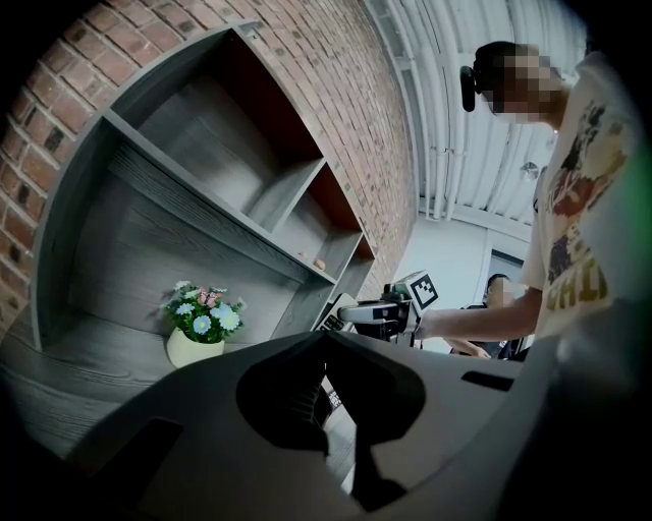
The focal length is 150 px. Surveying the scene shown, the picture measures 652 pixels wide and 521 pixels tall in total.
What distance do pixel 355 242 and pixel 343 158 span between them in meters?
0.350

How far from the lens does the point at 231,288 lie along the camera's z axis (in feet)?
1.218

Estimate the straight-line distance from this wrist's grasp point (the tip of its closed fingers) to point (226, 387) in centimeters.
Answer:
8.5

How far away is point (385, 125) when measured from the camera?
0.718m

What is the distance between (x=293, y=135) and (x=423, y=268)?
2117 mm

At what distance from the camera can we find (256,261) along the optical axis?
0.402m

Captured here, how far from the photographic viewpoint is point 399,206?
50.44 inches

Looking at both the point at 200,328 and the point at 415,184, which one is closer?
the point at 200,328

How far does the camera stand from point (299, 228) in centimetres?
49.1

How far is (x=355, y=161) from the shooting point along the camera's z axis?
0.615 meters

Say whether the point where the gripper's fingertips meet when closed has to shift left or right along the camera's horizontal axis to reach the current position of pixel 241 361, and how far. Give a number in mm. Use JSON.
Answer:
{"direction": "left", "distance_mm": 41}

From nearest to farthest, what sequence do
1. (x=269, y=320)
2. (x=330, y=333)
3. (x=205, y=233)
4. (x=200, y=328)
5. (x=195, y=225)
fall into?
(x=330, y=333) < (x=200, y=328) < (x=195, y=225) < (x=205, y=233) < (x=269, y=320)

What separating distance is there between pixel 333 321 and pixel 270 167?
1.262 feet

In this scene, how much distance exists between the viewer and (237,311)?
1.329 feet

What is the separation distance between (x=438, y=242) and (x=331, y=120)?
2.126 meters

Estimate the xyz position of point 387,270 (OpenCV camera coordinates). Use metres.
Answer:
(0.684, 0.132, 1.586)

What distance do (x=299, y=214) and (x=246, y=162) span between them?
0.708 feet

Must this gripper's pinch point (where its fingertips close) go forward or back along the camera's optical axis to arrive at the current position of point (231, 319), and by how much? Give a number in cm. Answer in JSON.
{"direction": "forward", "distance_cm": 14.4}

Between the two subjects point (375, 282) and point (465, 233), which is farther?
point (465, 233)

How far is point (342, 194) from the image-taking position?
1.307 feet

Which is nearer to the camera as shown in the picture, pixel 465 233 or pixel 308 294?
pixel 308 294

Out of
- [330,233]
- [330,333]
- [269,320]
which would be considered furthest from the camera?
[330,233]

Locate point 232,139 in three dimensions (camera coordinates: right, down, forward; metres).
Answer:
(-0.198, -0.257, 0.257)

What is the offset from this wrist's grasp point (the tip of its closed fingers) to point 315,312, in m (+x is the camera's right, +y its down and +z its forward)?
(-0.037, 0.131, 0.388)

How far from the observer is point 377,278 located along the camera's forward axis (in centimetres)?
138.8

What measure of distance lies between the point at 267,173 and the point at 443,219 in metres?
2.518

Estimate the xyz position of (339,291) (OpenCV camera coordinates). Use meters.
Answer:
(0.079, 0.169, 0.761)
